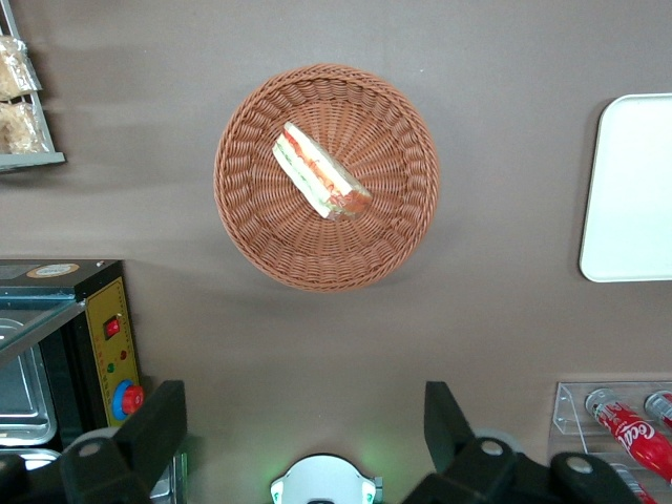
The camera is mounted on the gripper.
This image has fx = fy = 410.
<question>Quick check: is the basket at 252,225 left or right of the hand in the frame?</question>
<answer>left</answer>
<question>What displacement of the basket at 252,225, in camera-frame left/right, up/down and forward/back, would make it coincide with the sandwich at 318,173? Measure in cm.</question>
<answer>right: 9.8cm, up: 5.3cm, back: 9.8cm</answer>
